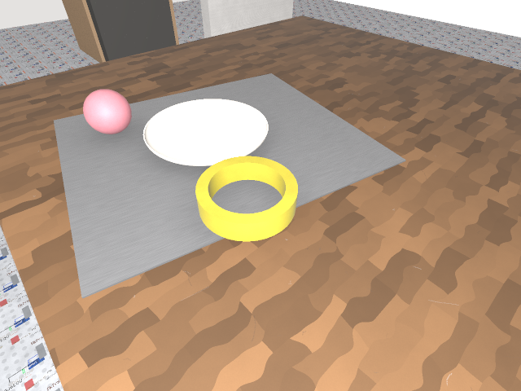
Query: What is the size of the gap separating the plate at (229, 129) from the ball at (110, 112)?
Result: 23 millimetres.
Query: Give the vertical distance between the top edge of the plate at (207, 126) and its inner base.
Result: 14 millimetres.
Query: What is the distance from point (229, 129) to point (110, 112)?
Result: 150 millimetres.
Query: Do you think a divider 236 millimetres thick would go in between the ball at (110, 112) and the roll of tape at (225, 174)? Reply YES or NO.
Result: NO.
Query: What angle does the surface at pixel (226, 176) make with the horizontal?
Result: 90 degrees.
